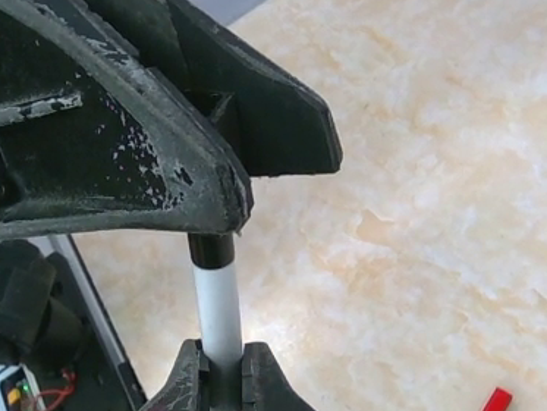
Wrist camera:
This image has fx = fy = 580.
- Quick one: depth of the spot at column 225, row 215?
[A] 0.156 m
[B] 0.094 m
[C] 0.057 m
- B
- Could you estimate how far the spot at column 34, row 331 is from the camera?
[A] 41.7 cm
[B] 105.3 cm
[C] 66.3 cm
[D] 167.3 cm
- A
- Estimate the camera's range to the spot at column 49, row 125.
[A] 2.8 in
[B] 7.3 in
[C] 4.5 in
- C
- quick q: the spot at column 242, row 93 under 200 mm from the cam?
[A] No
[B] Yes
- B
